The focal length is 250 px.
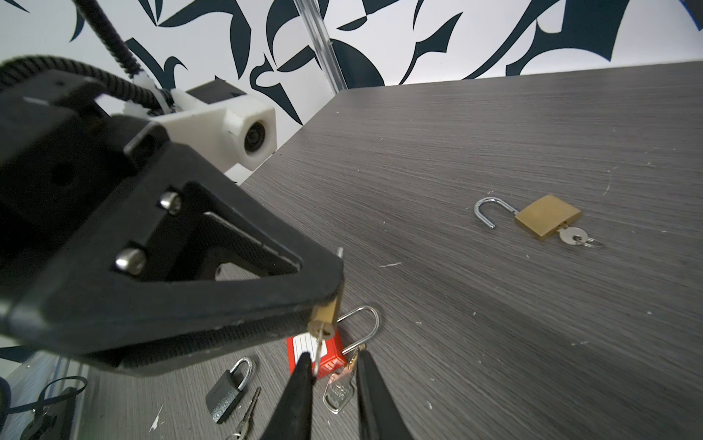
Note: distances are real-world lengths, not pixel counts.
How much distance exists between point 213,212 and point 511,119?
0.36m

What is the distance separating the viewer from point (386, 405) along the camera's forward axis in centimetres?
6.6

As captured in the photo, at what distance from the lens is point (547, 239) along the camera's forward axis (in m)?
0.20

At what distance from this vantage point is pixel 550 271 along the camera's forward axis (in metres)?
0.19

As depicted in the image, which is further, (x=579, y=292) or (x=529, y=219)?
(x=529, y=219)

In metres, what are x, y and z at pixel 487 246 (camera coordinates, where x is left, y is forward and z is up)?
(-0.136, 0.221, -0.021)

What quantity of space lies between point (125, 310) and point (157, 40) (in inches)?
23.42

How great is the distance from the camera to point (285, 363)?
237 millimetres

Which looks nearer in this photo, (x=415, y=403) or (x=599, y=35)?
(x=415, y=403)

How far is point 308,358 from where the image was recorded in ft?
0.28

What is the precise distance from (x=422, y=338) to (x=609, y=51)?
417mm

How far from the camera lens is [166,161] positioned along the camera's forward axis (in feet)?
0.29

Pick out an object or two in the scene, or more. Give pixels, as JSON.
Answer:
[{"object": "thin key", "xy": [319, 348]}]

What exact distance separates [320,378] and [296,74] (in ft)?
2.13

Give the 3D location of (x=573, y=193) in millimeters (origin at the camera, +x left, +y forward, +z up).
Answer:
(-211, 218, 24)

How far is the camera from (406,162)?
1.142 ft

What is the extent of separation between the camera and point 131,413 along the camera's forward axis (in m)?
0.28

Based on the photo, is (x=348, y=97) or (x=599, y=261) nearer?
(x=599, y=261)
